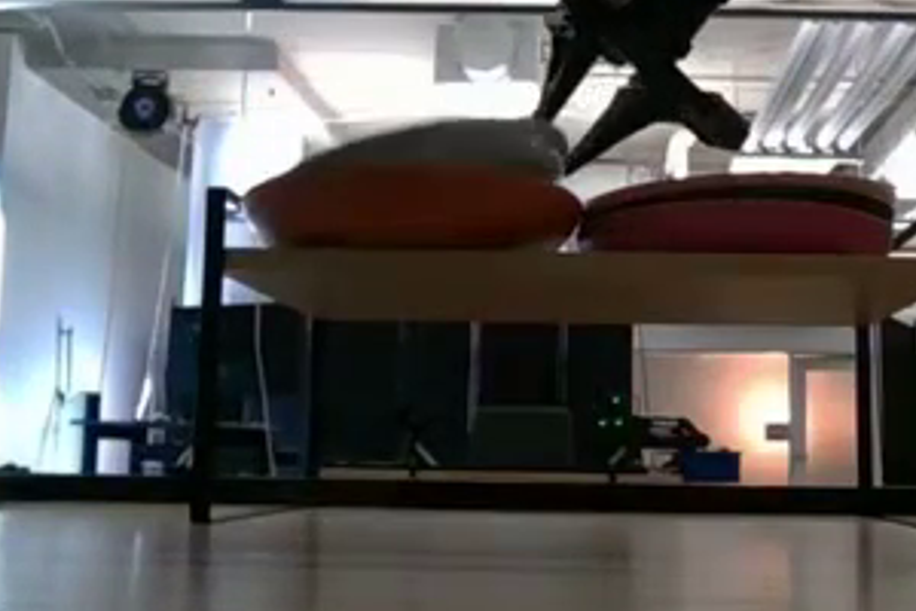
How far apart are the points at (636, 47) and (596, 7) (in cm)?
3.5
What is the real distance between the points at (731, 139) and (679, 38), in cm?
6.9
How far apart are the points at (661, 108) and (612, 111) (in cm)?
3.7
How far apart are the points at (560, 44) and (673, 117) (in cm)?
8.3
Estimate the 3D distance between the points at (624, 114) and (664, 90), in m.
0.035
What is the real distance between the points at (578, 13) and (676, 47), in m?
0.062
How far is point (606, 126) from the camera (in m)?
0.612
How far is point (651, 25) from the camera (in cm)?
58.6
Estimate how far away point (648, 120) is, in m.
0.607
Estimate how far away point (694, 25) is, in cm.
60.0
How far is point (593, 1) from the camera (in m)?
0.576
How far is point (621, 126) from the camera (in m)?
0.607
